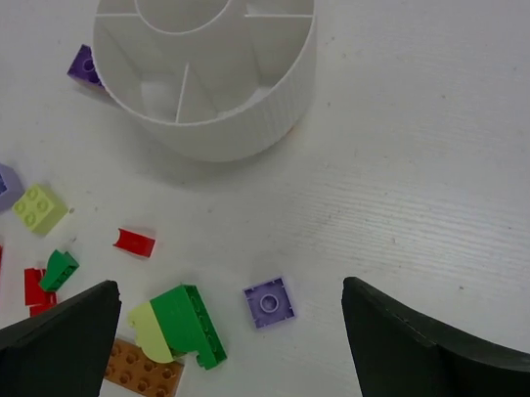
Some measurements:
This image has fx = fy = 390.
Query: Someone told to hand over the right one of the orange-brown brick at column 131, row 371 and the purple lego at column 271, row 307, as seen in this photo, gives the orange-brown brick at column 131, row 371. Was that wrong?
Result: Yes.
Query: If arms enter from the left and right edges of the photo and the nearer arm always does the grasp, should the left arm take the orange-brown brick at column 131, row 371?
Result: Yes.
